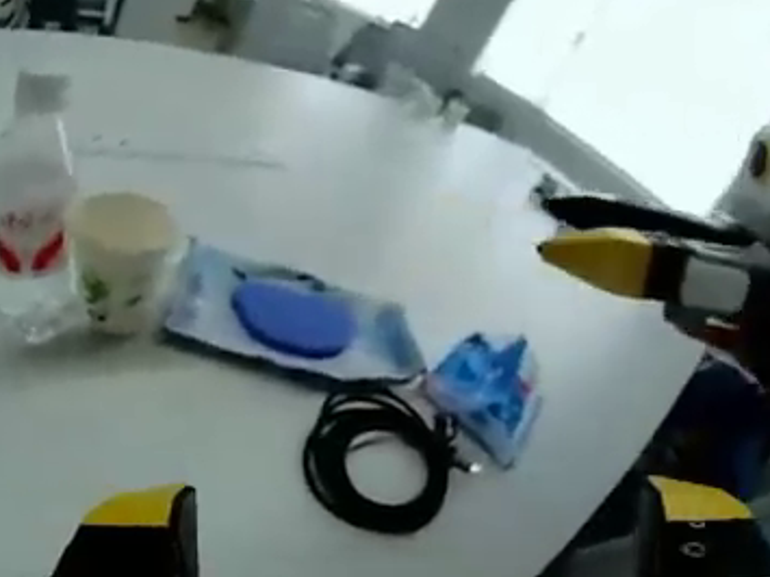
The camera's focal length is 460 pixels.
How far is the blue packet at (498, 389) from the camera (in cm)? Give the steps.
True size ≈ 10.7 cm
Edge pixels: (455, 348), (532, 421)
Apparent size = √((532 − 455)² + (421 − 348)²) = 106 px
Depth = focal length × true size ÷ apparent size = 460 × 10.7 ÷ 106 = 46.4 cm
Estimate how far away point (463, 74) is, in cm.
257.6
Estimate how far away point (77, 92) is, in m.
0.504
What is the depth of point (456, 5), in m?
2.742
